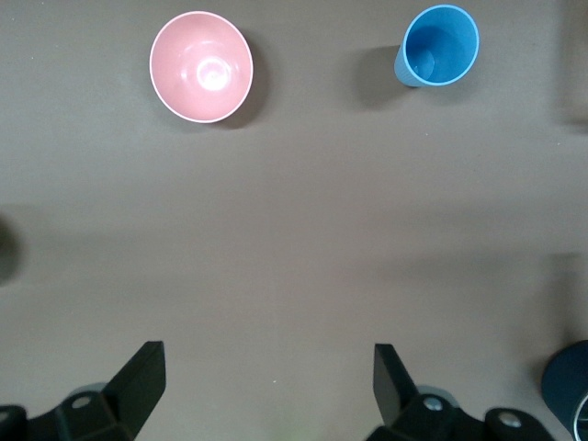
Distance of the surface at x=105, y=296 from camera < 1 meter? yes
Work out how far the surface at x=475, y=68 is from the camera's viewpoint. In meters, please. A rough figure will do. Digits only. 0.49
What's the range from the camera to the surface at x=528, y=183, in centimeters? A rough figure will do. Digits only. 52
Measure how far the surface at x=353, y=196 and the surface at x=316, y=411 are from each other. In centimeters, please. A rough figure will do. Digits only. 38
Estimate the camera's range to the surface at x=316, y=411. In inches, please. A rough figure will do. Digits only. 24
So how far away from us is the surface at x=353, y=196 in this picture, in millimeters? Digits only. 535
